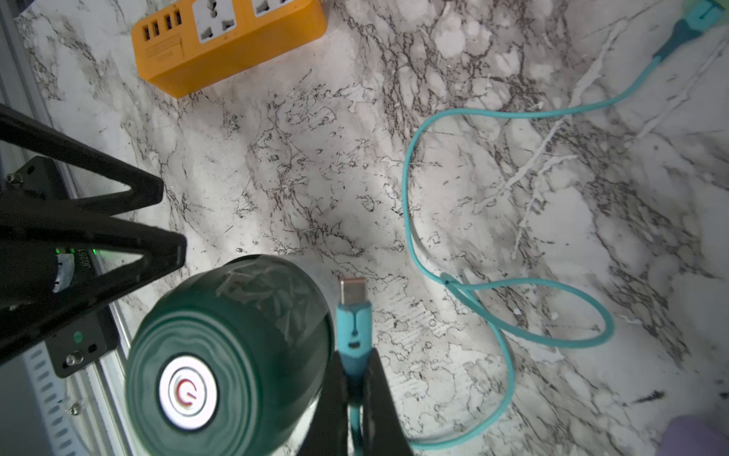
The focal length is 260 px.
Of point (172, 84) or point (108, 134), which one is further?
point (108, 134)

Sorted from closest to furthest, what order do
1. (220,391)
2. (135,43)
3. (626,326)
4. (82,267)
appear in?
(220,391)
(626,326)
(135,43)
(82,267)

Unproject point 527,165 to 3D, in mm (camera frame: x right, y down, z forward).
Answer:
(125, -38, 184)

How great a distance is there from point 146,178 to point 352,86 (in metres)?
0.156

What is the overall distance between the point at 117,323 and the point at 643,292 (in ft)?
1.408

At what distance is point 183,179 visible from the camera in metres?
0.238

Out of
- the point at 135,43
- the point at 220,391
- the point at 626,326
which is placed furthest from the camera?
the point at 135,43

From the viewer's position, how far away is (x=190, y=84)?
0.754ft

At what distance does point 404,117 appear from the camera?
0.202 metres

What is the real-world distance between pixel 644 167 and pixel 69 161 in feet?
1.095

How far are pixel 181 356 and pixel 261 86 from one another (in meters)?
0.205

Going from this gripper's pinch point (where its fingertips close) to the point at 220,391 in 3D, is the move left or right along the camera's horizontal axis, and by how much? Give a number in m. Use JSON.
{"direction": "left", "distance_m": 0.052}

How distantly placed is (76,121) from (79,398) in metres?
0.261

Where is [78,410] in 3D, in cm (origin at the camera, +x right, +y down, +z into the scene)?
(-27.0, 17.3, 24.8)

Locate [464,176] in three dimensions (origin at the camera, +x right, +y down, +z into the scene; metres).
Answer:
(0.082, -0.031, 0.192)

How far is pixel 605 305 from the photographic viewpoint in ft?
0.561

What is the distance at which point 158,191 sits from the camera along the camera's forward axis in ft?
0.491

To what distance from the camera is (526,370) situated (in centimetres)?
17.8

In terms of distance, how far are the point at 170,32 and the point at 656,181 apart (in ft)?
1.227

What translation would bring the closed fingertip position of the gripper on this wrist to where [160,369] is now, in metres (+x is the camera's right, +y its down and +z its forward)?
(-0.080, 0.005, 0.008)

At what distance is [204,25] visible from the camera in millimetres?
204

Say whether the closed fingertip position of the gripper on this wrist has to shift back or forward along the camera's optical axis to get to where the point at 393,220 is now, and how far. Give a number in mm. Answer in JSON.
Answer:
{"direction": "forward", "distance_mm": 105}

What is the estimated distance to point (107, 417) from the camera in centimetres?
24.4

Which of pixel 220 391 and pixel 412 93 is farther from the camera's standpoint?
pixel 412 93

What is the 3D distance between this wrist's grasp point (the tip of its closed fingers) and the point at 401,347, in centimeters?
11.3

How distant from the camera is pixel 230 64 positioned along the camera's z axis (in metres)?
0.222

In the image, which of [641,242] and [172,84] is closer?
[641,242]
